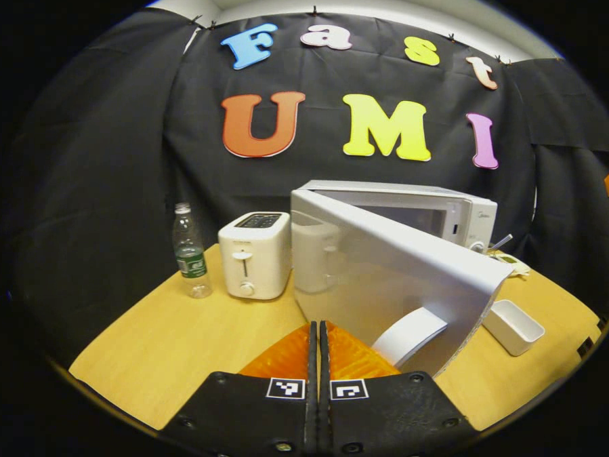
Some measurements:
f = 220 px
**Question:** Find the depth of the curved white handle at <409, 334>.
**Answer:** 94 millimeters.

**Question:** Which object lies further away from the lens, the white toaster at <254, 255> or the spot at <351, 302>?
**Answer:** The white toaster at <254, 255>.

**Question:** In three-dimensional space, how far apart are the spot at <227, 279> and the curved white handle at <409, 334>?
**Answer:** 370 millimeters.

